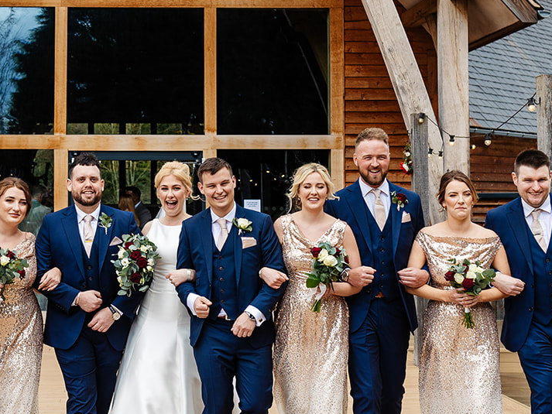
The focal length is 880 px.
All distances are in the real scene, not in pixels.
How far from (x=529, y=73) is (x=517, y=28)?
9.42 metres

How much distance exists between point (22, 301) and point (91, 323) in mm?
389

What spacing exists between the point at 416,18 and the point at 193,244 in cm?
631

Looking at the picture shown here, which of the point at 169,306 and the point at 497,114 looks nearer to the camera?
the point at 169,306

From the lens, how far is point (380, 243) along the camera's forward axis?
473cm

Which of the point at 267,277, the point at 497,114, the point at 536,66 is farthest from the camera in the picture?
the point at 536,66

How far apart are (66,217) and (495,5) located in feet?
18.0

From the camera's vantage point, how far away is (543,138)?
8422 millimetres

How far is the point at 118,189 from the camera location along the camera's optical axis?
390 inches

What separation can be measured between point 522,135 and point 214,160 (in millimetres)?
11112

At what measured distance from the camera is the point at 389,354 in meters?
4.70

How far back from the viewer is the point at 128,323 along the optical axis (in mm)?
4573

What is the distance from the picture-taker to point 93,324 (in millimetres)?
4388

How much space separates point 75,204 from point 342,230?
53.4 inches

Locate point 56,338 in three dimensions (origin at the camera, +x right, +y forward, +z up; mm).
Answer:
(-1115, 4432, -672)

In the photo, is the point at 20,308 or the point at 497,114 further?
the point at 497,114

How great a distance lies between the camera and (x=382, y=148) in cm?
469

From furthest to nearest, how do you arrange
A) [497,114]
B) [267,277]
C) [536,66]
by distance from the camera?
[536,66]
[497,114]
[267,277]

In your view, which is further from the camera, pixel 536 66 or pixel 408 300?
pixel 536 66

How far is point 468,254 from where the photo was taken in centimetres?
464

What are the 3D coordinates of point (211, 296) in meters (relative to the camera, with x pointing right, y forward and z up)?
(-0.32, 4.40, -0.44)

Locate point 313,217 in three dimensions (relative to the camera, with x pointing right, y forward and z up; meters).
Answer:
(0.18, 4.54, -0.05)

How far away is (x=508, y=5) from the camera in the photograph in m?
8.25
